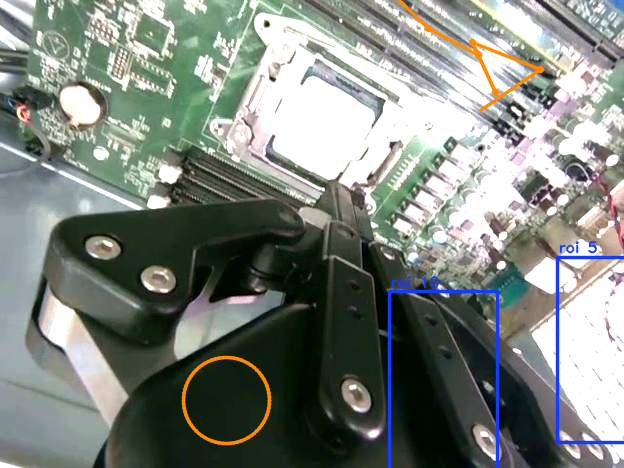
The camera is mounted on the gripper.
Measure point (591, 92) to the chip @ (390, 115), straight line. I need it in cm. Around 10.0 centimeters.
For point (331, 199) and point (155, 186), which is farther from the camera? That would be point (155, 186).
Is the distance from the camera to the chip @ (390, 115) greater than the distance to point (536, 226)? No.
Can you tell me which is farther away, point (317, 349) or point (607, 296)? Point (607, 296) is deeper.
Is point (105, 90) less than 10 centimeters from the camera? No.
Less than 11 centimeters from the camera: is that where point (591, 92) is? No.
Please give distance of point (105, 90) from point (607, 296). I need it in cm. 27.8 centimeters or so.
